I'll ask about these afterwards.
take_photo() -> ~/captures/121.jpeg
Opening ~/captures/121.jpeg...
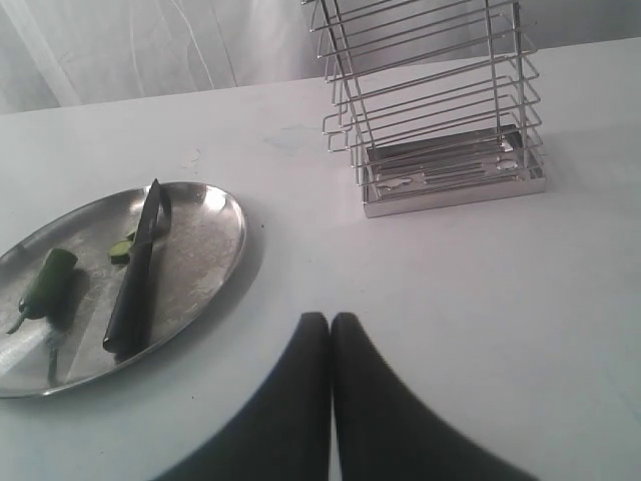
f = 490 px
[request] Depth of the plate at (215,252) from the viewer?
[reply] roughly 41.0 cm
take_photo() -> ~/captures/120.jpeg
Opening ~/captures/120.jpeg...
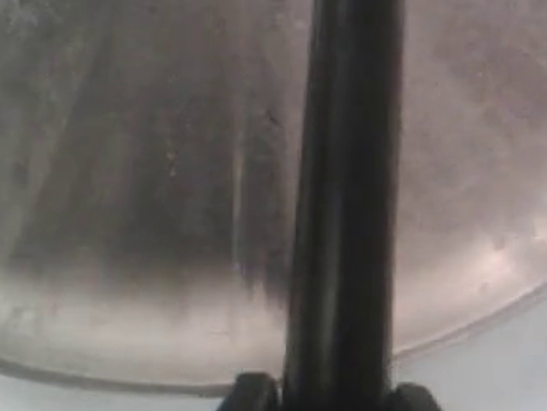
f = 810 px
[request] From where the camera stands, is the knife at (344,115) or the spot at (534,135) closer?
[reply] the knife at (344,115)
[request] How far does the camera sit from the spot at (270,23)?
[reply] roughly 16.1 cm
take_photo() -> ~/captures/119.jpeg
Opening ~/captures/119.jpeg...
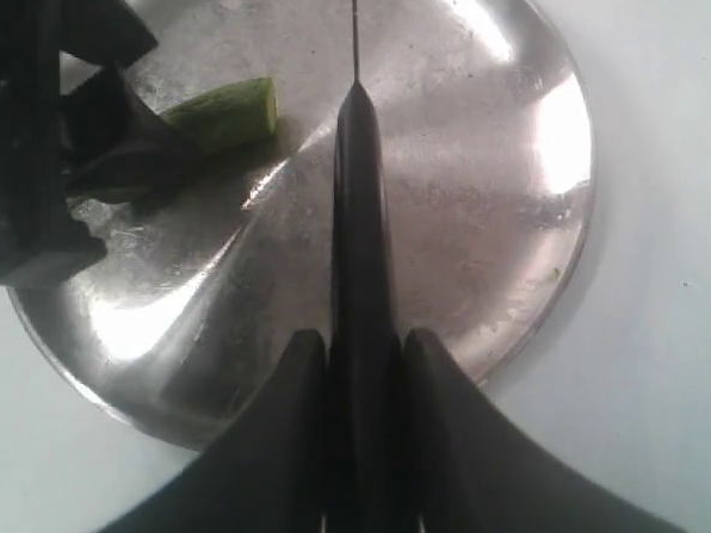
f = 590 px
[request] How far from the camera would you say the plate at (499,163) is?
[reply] roughly 26.3 cm
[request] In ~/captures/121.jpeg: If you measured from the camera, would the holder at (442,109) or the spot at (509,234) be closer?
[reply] the spot at (509,234)
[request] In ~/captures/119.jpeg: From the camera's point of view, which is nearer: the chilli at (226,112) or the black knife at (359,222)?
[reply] the black knife
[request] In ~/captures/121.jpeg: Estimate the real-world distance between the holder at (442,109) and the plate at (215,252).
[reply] roughly 30.7 cm
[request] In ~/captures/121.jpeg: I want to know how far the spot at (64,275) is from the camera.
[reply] roughly 41.7 cm
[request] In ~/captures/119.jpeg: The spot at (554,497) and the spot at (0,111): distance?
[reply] roughly 16.6 cm
